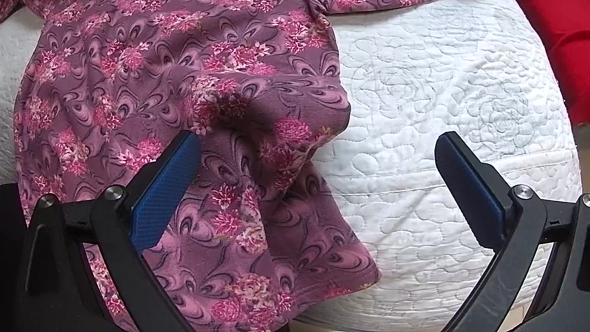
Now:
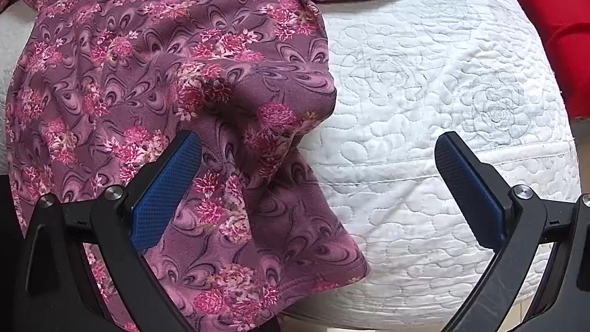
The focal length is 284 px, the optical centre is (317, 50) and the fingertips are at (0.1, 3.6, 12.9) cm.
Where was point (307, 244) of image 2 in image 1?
[321, 253]
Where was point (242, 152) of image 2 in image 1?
[258, 165]
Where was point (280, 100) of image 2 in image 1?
[296, 115]
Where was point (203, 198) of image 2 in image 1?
[220, 210]
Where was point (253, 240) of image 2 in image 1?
[268, 249]
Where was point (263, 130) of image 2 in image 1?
[279, 145]
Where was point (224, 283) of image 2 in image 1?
[242, 292]
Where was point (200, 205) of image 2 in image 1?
[217, 217]
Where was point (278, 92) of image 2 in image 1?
[294, 108]
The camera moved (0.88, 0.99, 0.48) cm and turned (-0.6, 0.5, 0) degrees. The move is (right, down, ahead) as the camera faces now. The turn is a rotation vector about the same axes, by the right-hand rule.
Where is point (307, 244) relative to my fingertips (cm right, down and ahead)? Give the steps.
Match in image 1: (321, 253)
Lens distortion: too large to triangulate
Estimated depth ≈ 17.3 cm
Right of the camera ≈ -0.7 cm
Down from the camera ≈ 14.2 cm
From the fingertips = (right, down, depth) - fingertips = (-0.7, 14.2, 17.3) - (0.1, 3.6, 12.9) = (-0.8, 10.6, 4.4) cm
Between the fingers? no
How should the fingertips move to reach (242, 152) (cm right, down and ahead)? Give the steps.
Match in image 1: (258, 165)
Lens distortion: small
Corrected for the turn = (258, 165) rotated by (0.6, -0.5, 0) degrees = (256, 162)
Parallax in x = 256 - 242 = 14 px
Pixels from centre = 256 - 317 = -61 px
Depth = (focal length × move right - pixels from centre × move ahead) / parallax = (284 × 0.88 - (-61) × 0.48) / 14 = (249.92 - (-29.28)) / 14 = 279.2 / 14 = 19.9 cm
Right of the camera ≈ -5.6 cm
Down from the camera ≈ 7.6 cm
From the fingertips = (right, down, depth) - fingertips = (-5.6, 7.6, 19.9) - (0.1, 3.6, 12.9) = (-5.7, 4.0, 7.0) cm
Between the fingers? no
